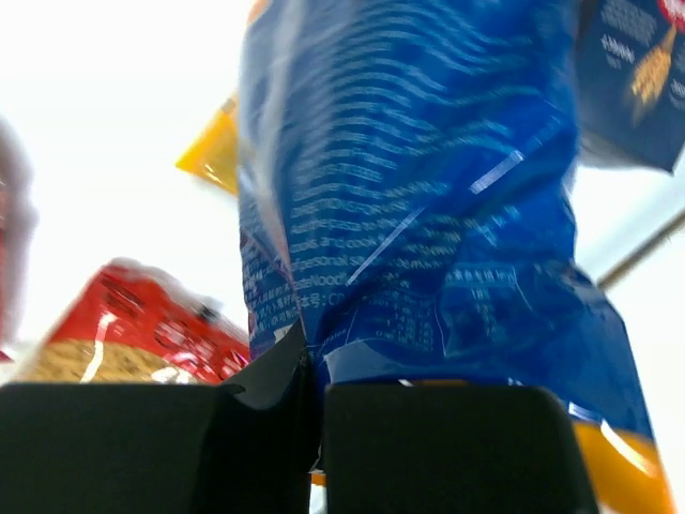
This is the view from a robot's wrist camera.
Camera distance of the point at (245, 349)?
33.0 centimeters
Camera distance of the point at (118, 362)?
28.2 centimeters
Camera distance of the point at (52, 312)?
30.1 centimeters
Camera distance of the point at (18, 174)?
27.5 centimeters
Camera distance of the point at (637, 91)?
30.5 centimeters
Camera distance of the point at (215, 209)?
31.5 centimeters
